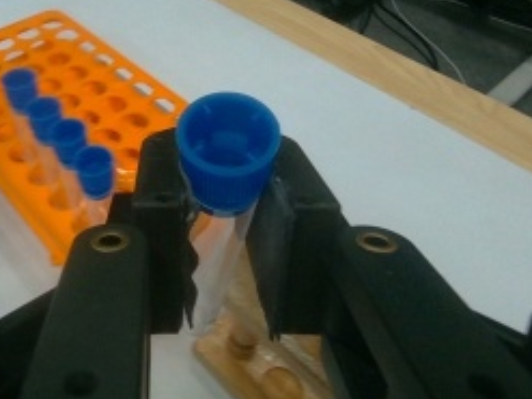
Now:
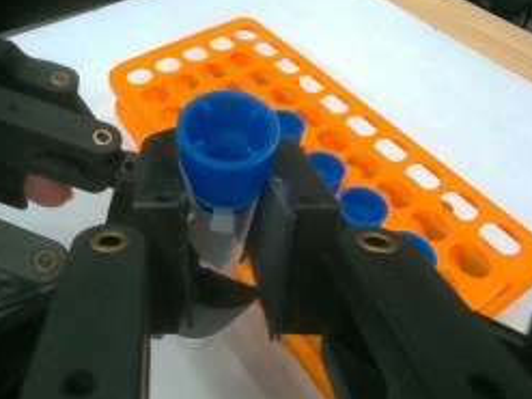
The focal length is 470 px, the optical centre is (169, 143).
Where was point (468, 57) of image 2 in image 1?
[258, 35]
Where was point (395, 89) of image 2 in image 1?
[195, 66]
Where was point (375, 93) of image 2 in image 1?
[178, 70]
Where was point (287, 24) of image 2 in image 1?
[108, 18]
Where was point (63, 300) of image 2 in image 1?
on the gripper
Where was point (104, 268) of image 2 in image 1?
on the gripper
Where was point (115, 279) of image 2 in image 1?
on the gripper
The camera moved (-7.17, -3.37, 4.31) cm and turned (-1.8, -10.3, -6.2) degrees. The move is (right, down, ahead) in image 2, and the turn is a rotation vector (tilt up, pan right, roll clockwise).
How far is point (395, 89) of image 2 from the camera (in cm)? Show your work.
Match in image 1: (195, 66)
Lens distortion: small
With the camera's turn undone = (195, 66) rotated by (1.8, 10.3, 6.2) degrees = (291, 56)
Disparity in x = 291 - 395 = -104 px
Pixels from centre = 291 - 169 = 122 px
Depth = (focal length * move right - pixels from centre * move ahead) / disparity = (470 * (-7.17) - 122 * 4.31) / (-104) = (-3369.9 - 525.82) / (-104) = -3895.72 / (-104) = 37.5 cm
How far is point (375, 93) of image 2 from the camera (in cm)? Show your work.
Match in image 1: (178, 70)
Lens distortion: small
With the camera's turn undone = (178, 70) rotated by (1.8, 10.3, 6.2) degrees = (273, 59)
Disparity in x = 273 - 375 = -102 px
Pixels from centre = 273 - 169 = 104 px
Depth = (focal length * move right - pixels from centre * move ahead) / disparity = (470 * (-7.17) - 104 * 4.31) / (-102) = (-3369.9 - 448.24) / (-102) = -3818.14 / (-102) = 37.4 cm
